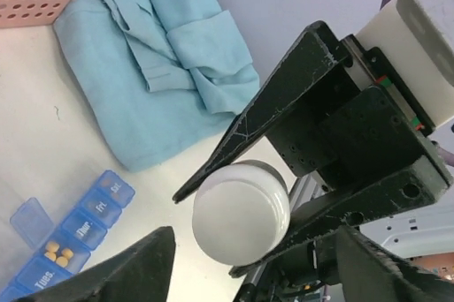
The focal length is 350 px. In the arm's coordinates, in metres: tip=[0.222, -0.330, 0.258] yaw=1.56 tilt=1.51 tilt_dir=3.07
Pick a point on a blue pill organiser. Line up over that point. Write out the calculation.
Blue pill organiser: pixel (83, 229)
Spot straight below the gripper: (249, 233)
Offset right in the picture ~ -0.004 m
Offset up in the picture ~ 0.080 m
Picture right, in the arm's axes = (cos(yaw), sin(yaw)) = (cos(1.56), sin(1.56)) = (0.011, 1.000)
Picture up, in the arm's axes = (-sin(yaw), cos(yaw)) = (-1.000, 0.011)
Move = offset right * picture right + offset up * picture up = -0.004 * (0.011, 1.000) + 0.080 * (-1.000, 0.011) = (-0.080, -0.003) m
New position = tip + move = (0.222, -0.330) + (-0.080, -0.003) = (0.142, -0.333) m
Distance to move = sqrt((-0.080)**2 + (-0.003)**2) = 0.080 m
Already lined up (within 0.02 m)? 0.080 >= 0.02, so no
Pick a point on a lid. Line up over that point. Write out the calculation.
Lid: pixel (30, 222)
Spot straight below the gripper: (249, 233)
Offset right in the picture ~ -0.050 m
Offset up in the picture ~ 0.064 m
Picture right, in the arm's axes = (cos(yaw), sin(yaw)) = (cos(1.56), sin(1.56)) = (0.011, 1.000)
Picture up, in the arm's axes = (-sin(yaw), cos(yaw)) = (-1.000, 0.011)
Move = offset right * picture right + offset up * picture up = -0.050 * (0.011, 1.000) + 0.064 * (-1.000, 0.011) = (-0.065, -0.049) m
New position = tip + move = (0.222, -0.330) + (-0.065, -0.049) = (0.157, -0.379) m
Distance to move = sqrt((-0.065)**2 + (-0.049)**2) = 0.081 m
Already lined up (within 0.02 m)? 0.081 >= 0.02, so no
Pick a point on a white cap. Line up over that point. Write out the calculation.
White cap: pixel (241, 207)
Spot straight below the gripper: (249, 233)
Offset right in the picture ~ -0.006 m
Offset up in the picture ~ 0.010 m
Picture right, in the arm's axes = (cos(yaw), sin(yaw)) = (cos(1.56), sin(1.56)) = (0.011, 1.000)
Picture up, in the arm's axes = (-sin(yaw), cos(yaw)) = (-1.000, 0.011)
Move = offset right * picture right + offset up * picture up = -0.006 * (0.011, 1.000) + 0.010 * (-1.000, 0.011) = (-0.010, -0.006) m
New position = tip + move = (0.222, -0.330) + (-0.010, -0.006) = (0.212, -0.336) m
Distance to move = sqrt((-0.010)**2 + (-0.006)**2) = 0.012 m
Already lined up (within 0.02 m)? 0.012 < 0.02, so yes
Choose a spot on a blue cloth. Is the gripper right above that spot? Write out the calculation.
Blue cloth: pixel (158, 58)
Spot straight below the gripper: (249, 233)
Offset right in the picture ~ 0.023 m, ignoring height (the point only appears left of the landing spot because of the viewpoint)
Offset up in the picture ~ 0.361 m
Picture right, in the arm's axes = (cos(yaw), sin(yaw)) = (cos(1.56), sin(1.56)) = (0.011, 1.000)
Picture up, in the arm's axes = (-sin(yaw), cos(yaw)) = (-1.000, 0.011)
Move = offset right * picture right + offset up * picture up = 0.023 * (0.011, 1.000) + 0.361 * (-1.000, 0.011) = (-0.361, 0.027) m
New position = tip + move = (0.222, -0.330) + (-0.361, 0.027) = (-0.139, -0.303) m
Distance to move = sqrt((-0.361)**2 + 0.027**2) = 0.362 m
Lined up (within 0.02 m)? 0.362 >= 0.02, so no
